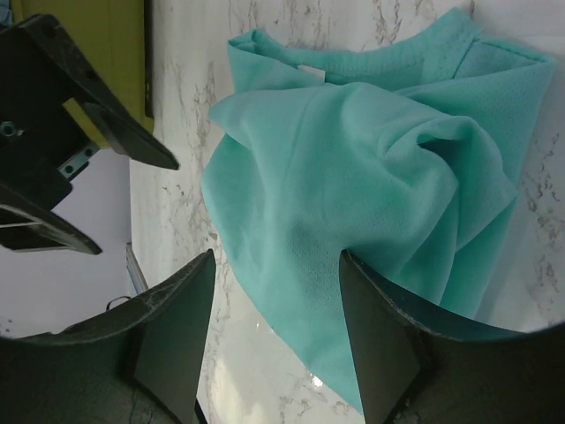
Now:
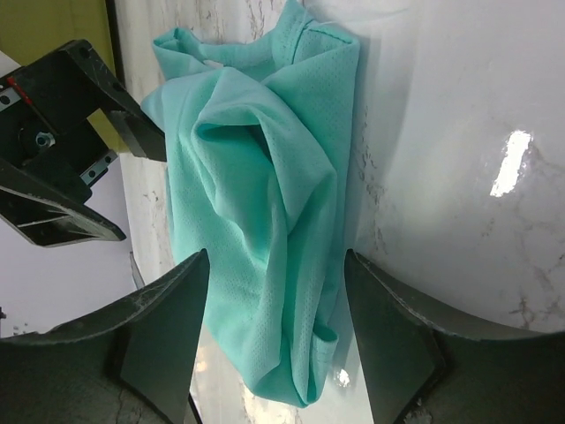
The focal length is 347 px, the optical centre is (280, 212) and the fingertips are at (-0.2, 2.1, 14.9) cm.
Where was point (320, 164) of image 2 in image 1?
[511, 188]
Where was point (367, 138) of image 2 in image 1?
[550, 167]
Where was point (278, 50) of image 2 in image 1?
[435, 61]
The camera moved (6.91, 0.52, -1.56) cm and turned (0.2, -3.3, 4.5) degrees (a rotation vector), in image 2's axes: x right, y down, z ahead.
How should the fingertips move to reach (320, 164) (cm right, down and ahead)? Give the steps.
In image 1: (511, 188)
Lens distortion: small
Without the rotation = (511, 188) rotated by (-0.2, 3.3, -4.5) degrees = (538, 169)
Disparity in x = 538 − 320 = 218 px
Pixels from centre = 538 − 280 = 258 px
Depth = (focal length × move right − pixels from centre × move ahead) ÷ disparity = (347 × 6.91 − 258 × (-1.56)) ÷ 218 = (2397.77 − (-402.48)) ÷ 218 = 2800.25 ÷ 218 = 12.8 cm
Right of the camera = (x − centre x) × depth ÷ focal length = (320 − 280) × 12.8 ÷ 347 = 1.5 cm
Down from the camera = (y − centre y) × depth ÷ focal length = (164 − 212) × 12.8 ÷ 347 = -1.8 cm
Offset = (right, down, depth) − fingertips = (1.5, -1.8, 12.8) − (-0.2, 2.1, 14.9) = (1.7, -3.9, -2.1) cm
Between the fingers? no
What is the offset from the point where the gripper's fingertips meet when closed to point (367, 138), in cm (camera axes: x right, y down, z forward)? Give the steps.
In image 1: (550, 167)
Lens distortion: small
Without the rotation = (550, 167) rotated by (-0.2, 3.3, -4.5) degrees = (579, 143)
Disparity in x = 579 − 367 = 212 px
Pixels from centre = 579 − 280 = 299 px
Depth = (focal length × move right − pixels from centre × move ahead) ÷ disparity = (347 × 6.91 − 299 × (-1.56)) ÷ 212 = (2397.77 − (-466.44)) ÷ 212 = 2864.21 ÷ 212 = 13.5 cm
Right of the camera = (x − centre x) × depth ÷ focal length = (367 − 280) × 13.5 ÷ 347 = 3.4 cm
Down from the camera = (y − centre y) × depth ÷ focal length = (138 − 212) × 13.5 ÷ 347 = -2.9 cm
Offset = (right, down, depth) − fingertips = (3.4, -2.9, 13.5) − (-0.2, 2.1, 14.9) = (3.6, -5.0, -1.4) cm
Between the fingers? no
